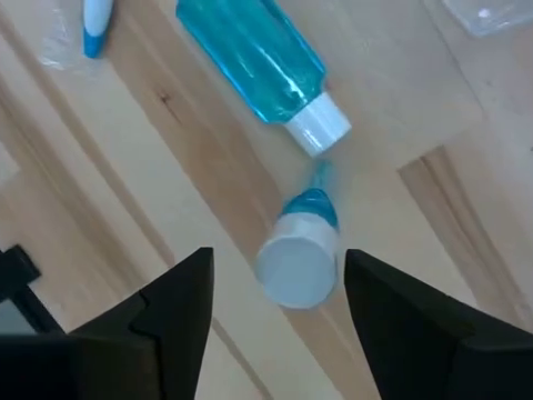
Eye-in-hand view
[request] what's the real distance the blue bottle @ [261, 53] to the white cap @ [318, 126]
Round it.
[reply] They're about 0.04 m apart.
